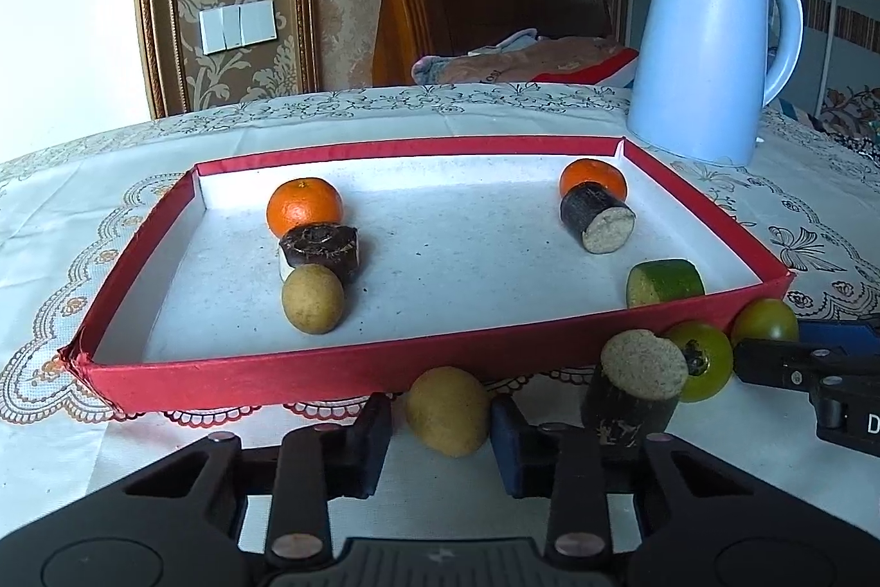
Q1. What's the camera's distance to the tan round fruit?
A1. 14.8 centimetres

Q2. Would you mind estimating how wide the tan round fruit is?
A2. 3.0 centimetres

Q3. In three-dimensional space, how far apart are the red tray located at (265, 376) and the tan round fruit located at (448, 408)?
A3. 6.3 centimetres

